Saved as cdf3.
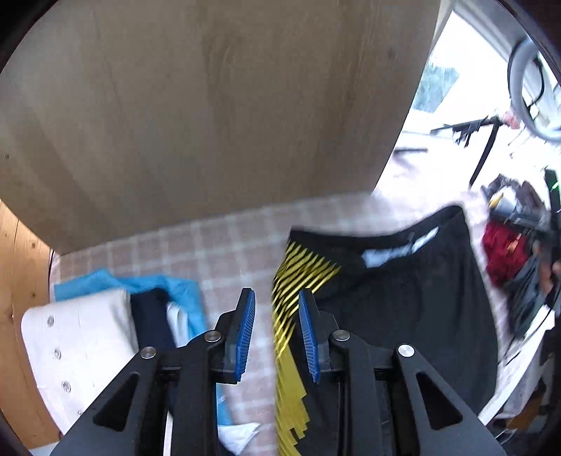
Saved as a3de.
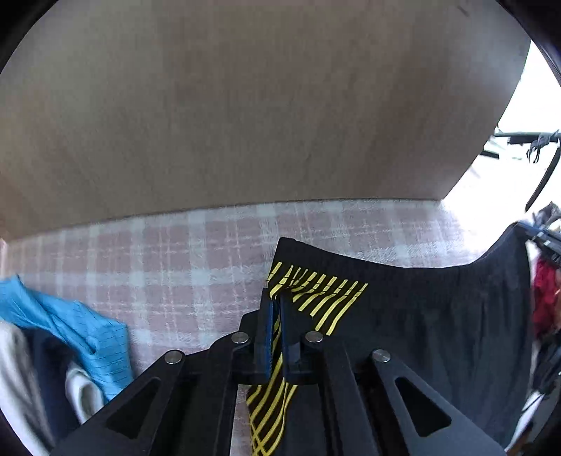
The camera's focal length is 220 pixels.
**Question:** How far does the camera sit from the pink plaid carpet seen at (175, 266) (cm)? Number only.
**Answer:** 14.5

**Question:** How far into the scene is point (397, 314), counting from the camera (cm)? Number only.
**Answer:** 14.1

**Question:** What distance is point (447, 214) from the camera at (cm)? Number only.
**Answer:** 16.1

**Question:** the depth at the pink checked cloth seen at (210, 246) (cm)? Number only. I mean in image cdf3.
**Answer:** 25.0

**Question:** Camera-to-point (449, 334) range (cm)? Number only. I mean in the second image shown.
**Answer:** 13.3

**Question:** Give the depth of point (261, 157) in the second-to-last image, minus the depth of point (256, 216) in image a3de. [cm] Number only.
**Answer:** 4.6

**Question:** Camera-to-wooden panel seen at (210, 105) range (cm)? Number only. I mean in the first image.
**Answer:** 13.6

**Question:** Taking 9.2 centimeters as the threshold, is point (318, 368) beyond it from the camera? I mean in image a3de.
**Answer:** No

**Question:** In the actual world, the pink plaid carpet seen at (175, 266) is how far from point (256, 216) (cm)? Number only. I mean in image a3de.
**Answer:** 7.2

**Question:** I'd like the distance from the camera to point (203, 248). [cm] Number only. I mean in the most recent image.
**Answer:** 15.0

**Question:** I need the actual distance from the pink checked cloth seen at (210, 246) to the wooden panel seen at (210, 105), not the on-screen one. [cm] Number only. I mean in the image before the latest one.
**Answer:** 16.2

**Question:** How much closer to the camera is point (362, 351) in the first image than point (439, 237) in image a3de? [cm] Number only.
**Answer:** 9.2

